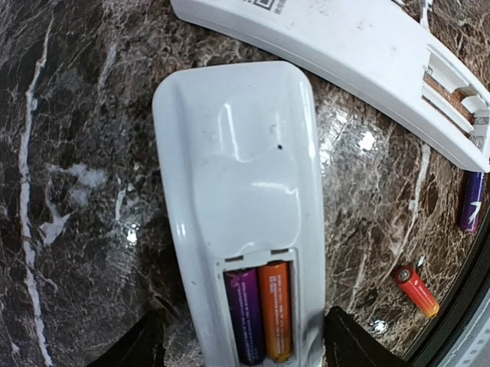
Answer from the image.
Query: Relative to where the hand is now, is the orange-red battery at [415, 289] left or right?
Result: Right.
Query: Relative to where the hand is now, is the orange battery at [277, 313] left or right?
Result: Right.
Query: Could you estimate how far the white remote control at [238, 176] is from the fingertips of the gripper?
Result: Roughly 0.061 m.
